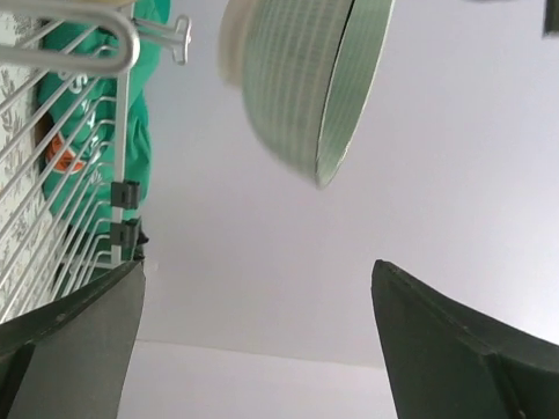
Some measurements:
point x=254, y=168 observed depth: 70.0 centimetres
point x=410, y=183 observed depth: 72.9 centimetres
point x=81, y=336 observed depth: 9.7 centimetres
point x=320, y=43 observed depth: 14.5 centimetres
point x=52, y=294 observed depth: 51.8 centimetres
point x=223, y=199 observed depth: 72.3 centimetres
